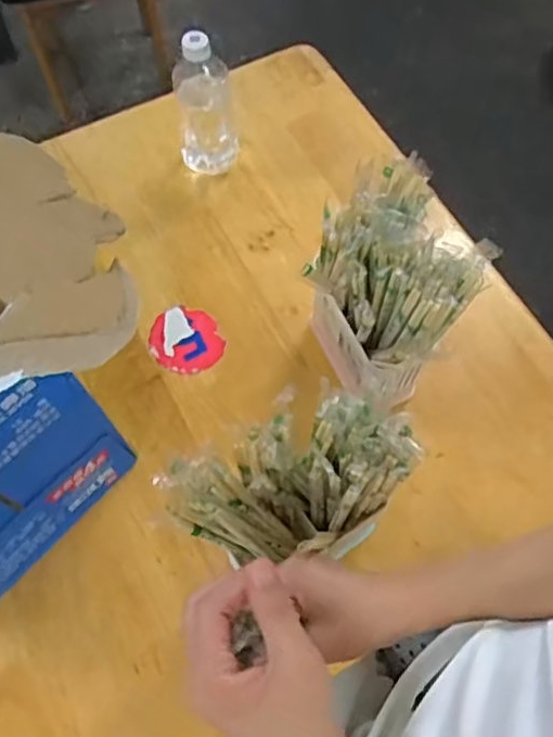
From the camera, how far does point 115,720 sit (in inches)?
24.18

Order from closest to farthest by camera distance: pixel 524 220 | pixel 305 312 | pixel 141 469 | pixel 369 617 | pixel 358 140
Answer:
pixel 369 617, pixel 141 469, pixel 305 312, pixel 358 140, pixel 524 220

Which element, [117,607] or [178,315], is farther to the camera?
[178,315]

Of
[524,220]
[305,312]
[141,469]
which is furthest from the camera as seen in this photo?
[524,220]

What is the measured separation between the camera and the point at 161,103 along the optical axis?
0.919 meters

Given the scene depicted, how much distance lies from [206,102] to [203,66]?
7.3cm

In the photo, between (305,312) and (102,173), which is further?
(102,173)

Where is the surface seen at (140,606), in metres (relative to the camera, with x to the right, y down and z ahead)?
(-0.136, 0.237, 0.658)

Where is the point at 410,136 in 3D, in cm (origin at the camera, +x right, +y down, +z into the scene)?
(33.1, -57.4, 163.5)

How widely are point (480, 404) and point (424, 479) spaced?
0.114 m

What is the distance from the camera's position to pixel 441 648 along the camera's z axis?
54.8cm

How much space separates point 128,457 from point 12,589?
0.171m

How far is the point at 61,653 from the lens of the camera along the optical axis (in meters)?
0.633

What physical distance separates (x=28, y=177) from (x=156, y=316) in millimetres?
237

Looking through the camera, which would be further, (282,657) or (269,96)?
(269,96)

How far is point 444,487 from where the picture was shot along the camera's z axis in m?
0.701

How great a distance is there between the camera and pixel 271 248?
83.6cm

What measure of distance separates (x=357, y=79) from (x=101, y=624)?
1.808 meters

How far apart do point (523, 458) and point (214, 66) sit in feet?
1.851

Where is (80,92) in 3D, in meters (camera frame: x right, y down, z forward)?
(-0.598, -0.842, 2.037)

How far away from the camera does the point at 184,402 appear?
74.6 centimetres

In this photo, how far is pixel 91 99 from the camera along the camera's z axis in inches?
80.99

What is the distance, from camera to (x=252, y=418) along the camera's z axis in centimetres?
75.4
